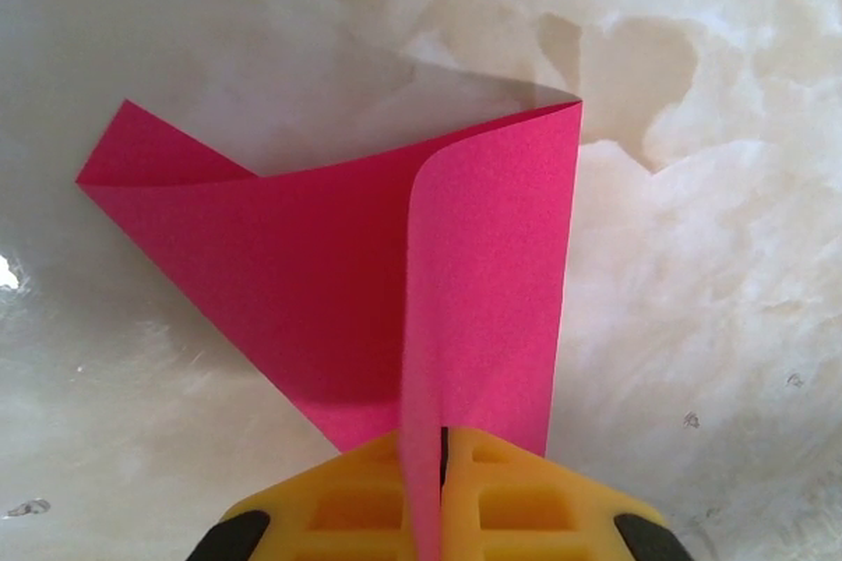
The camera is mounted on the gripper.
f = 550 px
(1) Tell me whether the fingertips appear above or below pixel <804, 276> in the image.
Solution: Below.
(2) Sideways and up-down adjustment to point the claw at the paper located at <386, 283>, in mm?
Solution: 10 to the left, then 24 up
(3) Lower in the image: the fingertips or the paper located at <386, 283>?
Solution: The fingertips.
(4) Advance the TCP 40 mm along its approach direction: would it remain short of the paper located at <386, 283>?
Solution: No.
